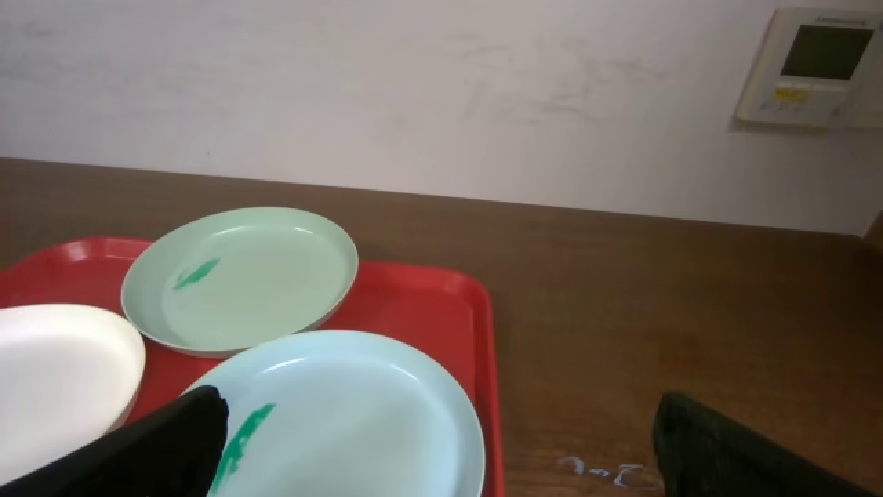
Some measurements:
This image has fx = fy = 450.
Quick sanity check: is the white plate at pixel (55, 365) closer than 0.5 m to the end effector tips? (Y/N)
Y
What planar move lines the claw up with the pale blue plate at pixel (374, 416), no forward motion?
Just 0.041 m left and 0.147 m down.
Is the target, the green plate at pixel (250, 278), left or right of where the fingers are?
Left!
How far in front of the tool tip does the green plate at pixel (250, 278) sit along the approach axis, ignoring sideways offset?
About 0.279 m along the axis.
